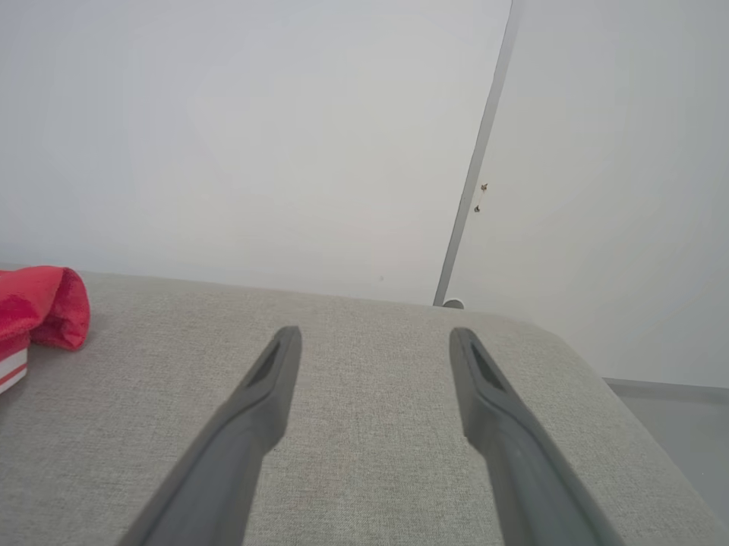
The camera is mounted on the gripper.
closer to camera: pixel column 173, row 301 or pixel column 659, row 98?
A. pixel column 173, row 301
B. pixel column 659, row 98

A

From where this photo was taken, how far away is pixel column 550, row 237?
A. 647 mm
B. 981 mm
C. 1487 mm

A

Can you estimate how far pixel column 565, row 367 is from pixel column 550, row 237?
A. 305 mm
B. 197 mm

A

Now find how far pixel column 130, row 396 is from pixel column 659, row 98.
A. 1228 mm
B. 758 mm

B

whats closer to the camera pixel column 98, row 123 or pixel column 565, row 367
A. pixel column 98, row 123
B. pixel column 565, row 367

B

At what distance from the camera does pixel column 284, row 405 appear?
A. 20 mm
B. 92 mm
C. 43 mm
D. 198 mm

B

What's the z-distance of pixel column 130, row 396 from the camera?
A. 136 mm
B. 259 mm

B

distance from pixel column 173, row 301 to pixel column 284, row 405?
A. 725 mm
B. 340 mm
C. 496 mm

B

